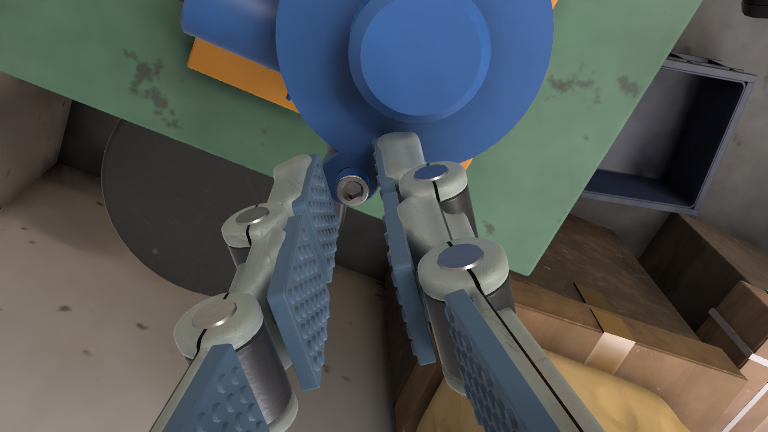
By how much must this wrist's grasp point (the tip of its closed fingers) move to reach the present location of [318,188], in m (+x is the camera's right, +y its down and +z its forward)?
(-0.010, -0.007, 0.004)

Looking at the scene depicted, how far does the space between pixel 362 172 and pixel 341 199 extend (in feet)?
0.033

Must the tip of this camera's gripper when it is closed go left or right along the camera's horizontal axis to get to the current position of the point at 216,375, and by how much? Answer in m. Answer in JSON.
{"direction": "left", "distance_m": 0.019}

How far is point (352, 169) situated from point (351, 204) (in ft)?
0.033

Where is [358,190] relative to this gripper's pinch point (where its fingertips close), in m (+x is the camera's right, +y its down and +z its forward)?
(0.000, -0.006, 0.016)

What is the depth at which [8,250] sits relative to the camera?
942 millimetres

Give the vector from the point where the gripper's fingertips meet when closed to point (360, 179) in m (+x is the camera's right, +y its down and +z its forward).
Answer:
(0.001, -0.009, 0.011)

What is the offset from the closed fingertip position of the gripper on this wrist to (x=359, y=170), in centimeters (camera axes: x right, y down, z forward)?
(0.1, -1.2, 1.5)

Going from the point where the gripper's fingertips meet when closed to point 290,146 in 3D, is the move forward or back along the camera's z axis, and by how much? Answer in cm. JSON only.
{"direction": "forward", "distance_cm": 19.6}

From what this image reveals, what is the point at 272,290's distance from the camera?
0.392ft

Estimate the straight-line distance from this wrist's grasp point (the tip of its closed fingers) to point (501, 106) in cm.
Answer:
5.3

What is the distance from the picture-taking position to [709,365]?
87.0cm

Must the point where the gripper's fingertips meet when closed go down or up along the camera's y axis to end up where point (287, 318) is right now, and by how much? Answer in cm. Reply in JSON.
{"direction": "down", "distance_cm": 2.0}

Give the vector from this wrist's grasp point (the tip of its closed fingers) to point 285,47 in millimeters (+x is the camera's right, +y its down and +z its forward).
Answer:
(-19, -45, 3)

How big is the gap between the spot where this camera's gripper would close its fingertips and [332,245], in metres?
0.011

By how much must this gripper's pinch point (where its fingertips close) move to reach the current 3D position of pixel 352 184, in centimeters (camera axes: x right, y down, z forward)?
(-0.1, -0.8, 1.5)

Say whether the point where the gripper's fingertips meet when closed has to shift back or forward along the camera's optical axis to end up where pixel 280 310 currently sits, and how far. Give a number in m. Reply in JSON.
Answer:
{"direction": "back", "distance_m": 0.051}

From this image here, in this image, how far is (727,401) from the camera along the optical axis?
0.892 m

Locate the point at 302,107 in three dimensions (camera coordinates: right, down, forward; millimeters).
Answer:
(-23, -31, 181)
